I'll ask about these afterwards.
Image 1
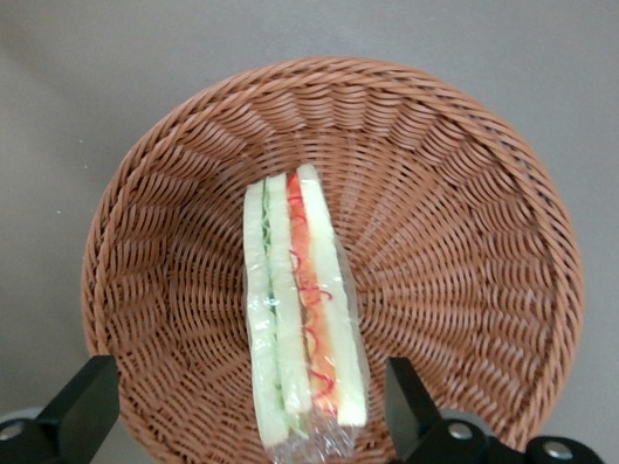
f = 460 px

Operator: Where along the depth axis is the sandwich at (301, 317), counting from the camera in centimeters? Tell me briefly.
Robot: Roughly 22.4 centimetres.
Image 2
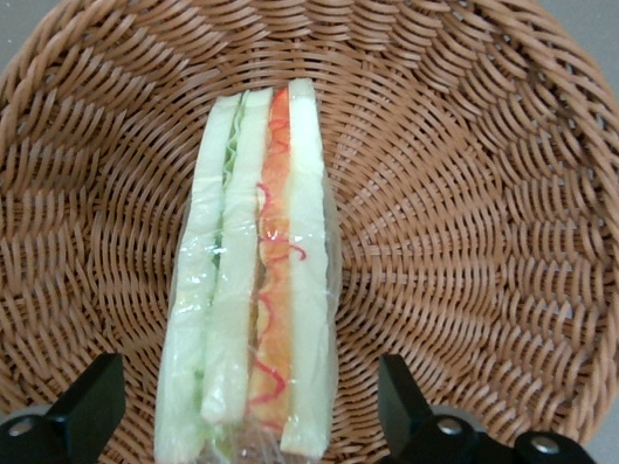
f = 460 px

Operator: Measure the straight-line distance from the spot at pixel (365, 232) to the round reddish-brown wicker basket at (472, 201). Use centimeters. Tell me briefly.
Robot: Around 5.4 centimetres.
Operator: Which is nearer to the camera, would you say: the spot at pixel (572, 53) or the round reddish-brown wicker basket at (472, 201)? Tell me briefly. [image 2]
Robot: Should be the spot at pixel (572, 53).
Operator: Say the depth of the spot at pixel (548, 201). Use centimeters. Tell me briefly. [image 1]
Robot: 25.7 centimetres from the camera.
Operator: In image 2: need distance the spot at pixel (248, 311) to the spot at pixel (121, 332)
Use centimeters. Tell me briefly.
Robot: About 13.2 centimetres apart.
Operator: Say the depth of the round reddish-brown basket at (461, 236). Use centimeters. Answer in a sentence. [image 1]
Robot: It's about 30.0 centimetres away.
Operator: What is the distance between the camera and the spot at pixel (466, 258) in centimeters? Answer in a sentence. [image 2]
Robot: The spot at pixel (466, 258) sits about 23.0 centimetres away.
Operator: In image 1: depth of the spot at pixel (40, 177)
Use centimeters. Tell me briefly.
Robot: Close to 30.4 centimetres.
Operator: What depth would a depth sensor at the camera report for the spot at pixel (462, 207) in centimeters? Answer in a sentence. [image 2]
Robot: That's 22.6 centimetres.
